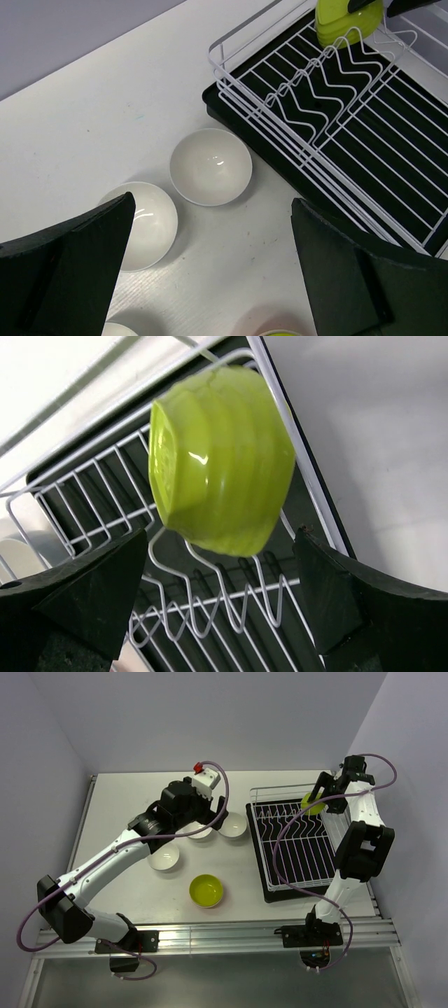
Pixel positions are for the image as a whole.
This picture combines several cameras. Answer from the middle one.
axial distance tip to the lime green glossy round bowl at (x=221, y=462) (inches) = 0.2
